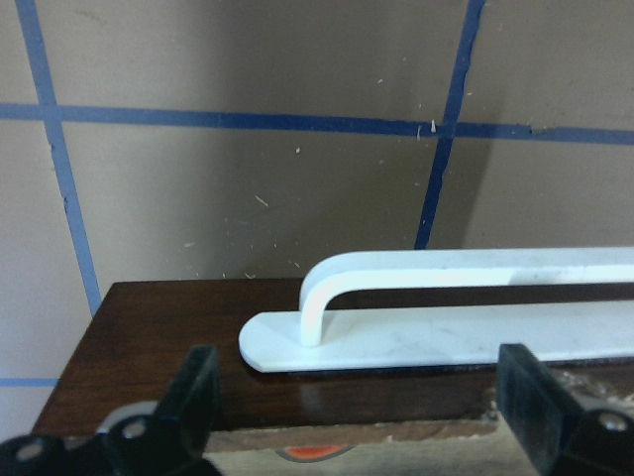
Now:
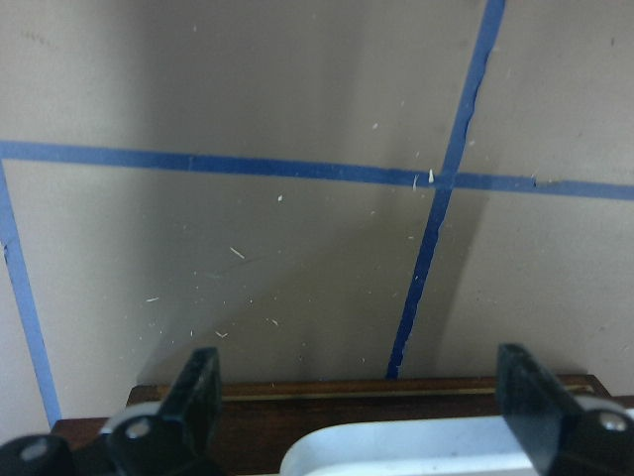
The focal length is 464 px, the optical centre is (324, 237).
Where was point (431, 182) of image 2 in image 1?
[433, 132]
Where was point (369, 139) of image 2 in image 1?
[375, 93]
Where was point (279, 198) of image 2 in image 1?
[297, 150]
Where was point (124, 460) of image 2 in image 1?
on the gripper
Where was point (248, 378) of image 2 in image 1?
hidden
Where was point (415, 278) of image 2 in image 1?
[423, 222]
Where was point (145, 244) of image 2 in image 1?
[182, 194]
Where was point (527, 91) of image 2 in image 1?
[519, 43]
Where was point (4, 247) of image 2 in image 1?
[64, 199]
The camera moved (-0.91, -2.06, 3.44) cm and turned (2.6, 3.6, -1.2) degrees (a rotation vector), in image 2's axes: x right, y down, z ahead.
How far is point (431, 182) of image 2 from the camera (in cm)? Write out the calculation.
Same point in image 1: (433, 132)
Lens distortion: small
Corrected for the turn = (433, 132) rotated by (-2.6, -3.6, 1.2) degrees = (404, 157)
Shift in x = 404 - 431 = -27 px
Pixels from centre = 404 - 324 = 80 px
Depth = (focal length · move right - pixels from centre · move ahead) / shift = (464 · (-0.91) - 80 · 3.44) / (-27) = (-422.24 - 275.2) / (-27) = -697.44 / (-27) = 25.8 cm
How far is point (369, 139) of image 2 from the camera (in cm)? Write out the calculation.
Same point in image 1: (375, 93)
Lens distortion: small
Corrected for the turn = (375, 93) rotated by (-2.6, -3.6, 1.2) degrees = (348, 117)
Shift in y = 117 - 139 = -22 px
Pixels from centre = 117 - 237 = -120 px
Depth = (focal length · move down - pixels from centre · move ahead) / shift = (464 · (-2.06) - (-120) · 3.44) / (-22) = (-955.84 - (-412.8)) / (-22) = -543.04 / (-22) = 24.7 cm
